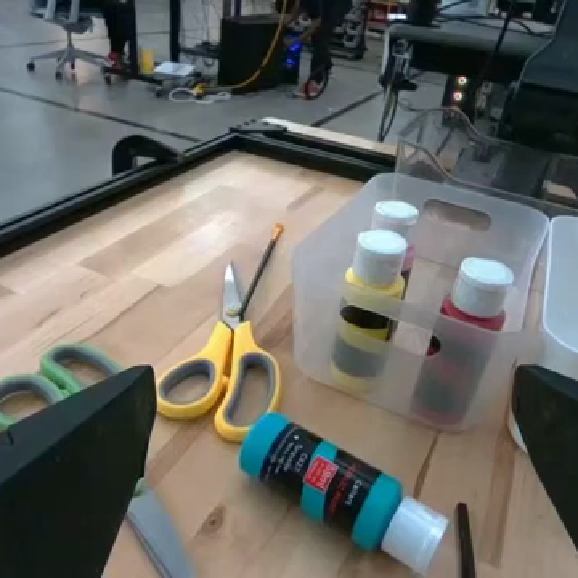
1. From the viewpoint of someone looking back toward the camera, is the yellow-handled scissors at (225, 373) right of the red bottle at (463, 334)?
yes
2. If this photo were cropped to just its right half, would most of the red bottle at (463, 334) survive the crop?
yes
